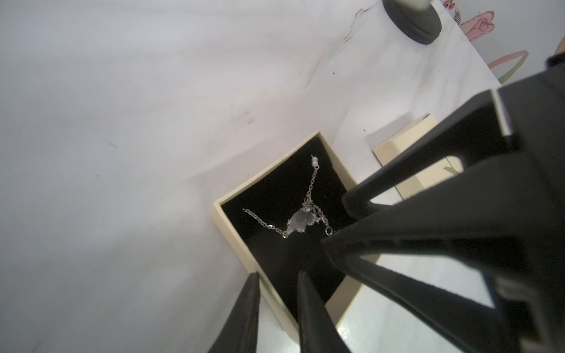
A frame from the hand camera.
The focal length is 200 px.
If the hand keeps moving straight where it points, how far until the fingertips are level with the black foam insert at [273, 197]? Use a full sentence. The remaining forward travel before the fingers are even with the black foam insert at [273, 197] is 40 millimetres.
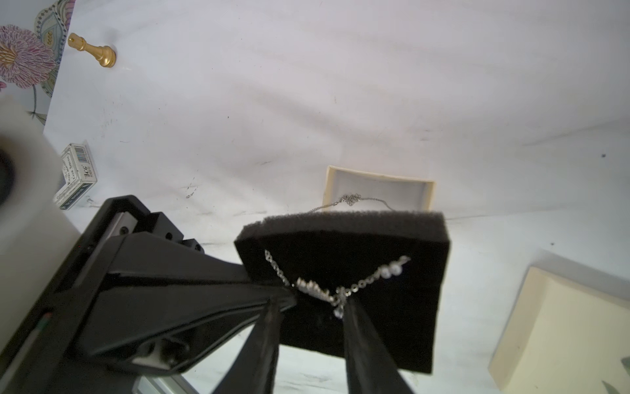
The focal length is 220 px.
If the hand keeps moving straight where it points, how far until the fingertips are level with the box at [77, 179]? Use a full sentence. The remaining forward travel before the fingers are even with the box at [77, 179] is 239 millimetres.
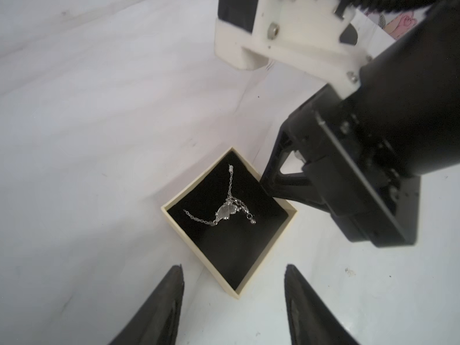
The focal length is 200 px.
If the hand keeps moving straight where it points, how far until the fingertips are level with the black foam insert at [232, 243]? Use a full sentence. The remaining forward travel before the fingers are even with the black foam insert at [232, 243] is 55 millimetres.
